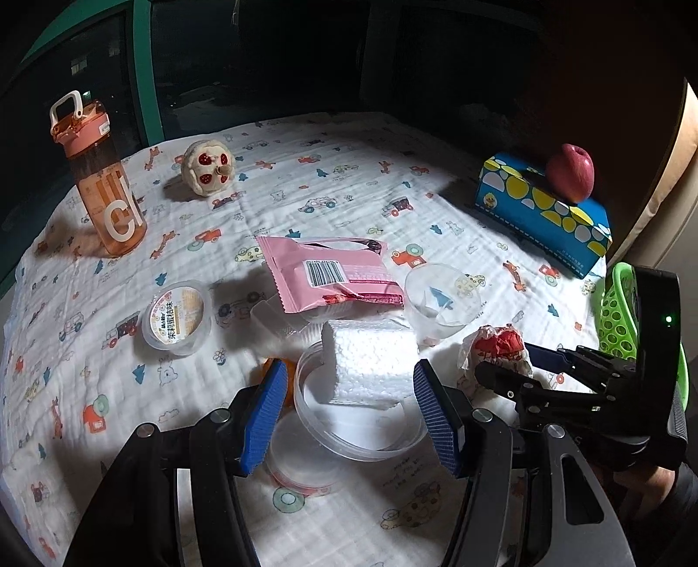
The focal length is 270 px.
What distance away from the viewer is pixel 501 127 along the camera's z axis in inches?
18.66

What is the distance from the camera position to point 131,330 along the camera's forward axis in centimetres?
20.5

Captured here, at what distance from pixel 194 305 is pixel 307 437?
0.461ft

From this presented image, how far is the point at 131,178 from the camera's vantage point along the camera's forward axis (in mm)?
356

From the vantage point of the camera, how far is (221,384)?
0.19 metres

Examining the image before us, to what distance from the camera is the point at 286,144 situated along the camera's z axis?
1.585ft

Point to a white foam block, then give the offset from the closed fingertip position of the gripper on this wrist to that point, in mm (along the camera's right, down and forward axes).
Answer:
(367, 362), offset (12, 6, 31)

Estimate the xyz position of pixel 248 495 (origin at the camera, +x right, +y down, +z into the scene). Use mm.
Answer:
(-69, 137, 139)

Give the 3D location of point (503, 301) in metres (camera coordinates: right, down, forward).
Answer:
(0.170, 0.005, 0.261)

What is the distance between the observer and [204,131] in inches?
17.56

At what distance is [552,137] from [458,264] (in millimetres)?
350

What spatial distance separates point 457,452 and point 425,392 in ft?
0.11

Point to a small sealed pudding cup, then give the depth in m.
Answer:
(177, 316), 0.198 m

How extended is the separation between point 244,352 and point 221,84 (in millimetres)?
561

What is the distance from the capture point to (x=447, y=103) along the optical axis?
1.780 ft

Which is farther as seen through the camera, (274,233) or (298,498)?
(274,233)

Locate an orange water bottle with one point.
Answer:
[103, 175]

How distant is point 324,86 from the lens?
0.55 meters

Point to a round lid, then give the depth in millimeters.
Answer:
(301, 467), 156 millimeters

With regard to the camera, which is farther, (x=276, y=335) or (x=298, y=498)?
(x=276, y=335)

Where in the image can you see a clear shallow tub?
[358, 428]

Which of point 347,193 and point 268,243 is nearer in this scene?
point 268,243
